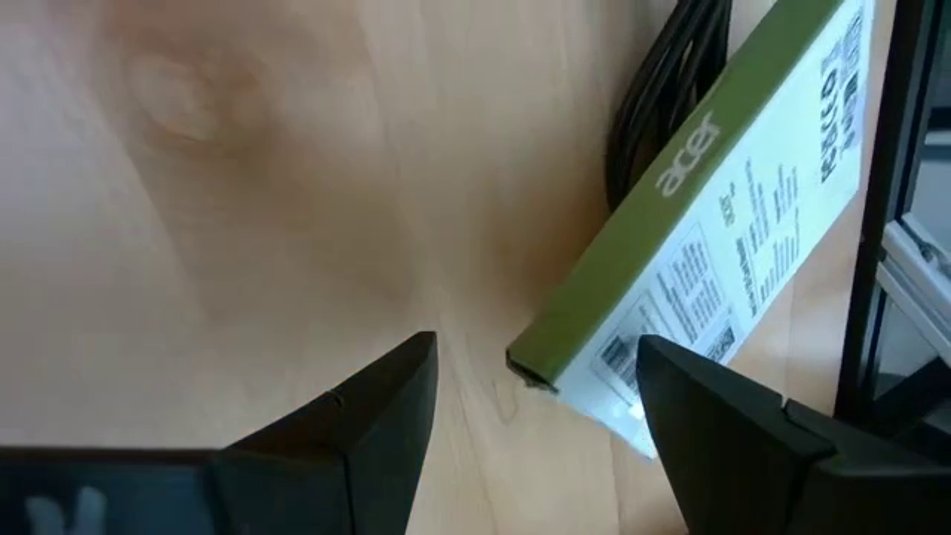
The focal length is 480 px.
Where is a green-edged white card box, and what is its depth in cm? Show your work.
Pixel: (713, 223)
Edges: (577, 409), (870, 27)
Size in pixels = √((870 − 577)² + (409 − 27)²) = 481 px
Real size ≈ 10.8 cm
Depth = focal length × real size ÷ size in pixels = 480 × 10.8 ÷ 481 = 10.8 cm
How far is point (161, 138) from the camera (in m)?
0.082
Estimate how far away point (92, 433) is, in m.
0.089
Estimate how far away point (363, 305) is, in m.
0.107
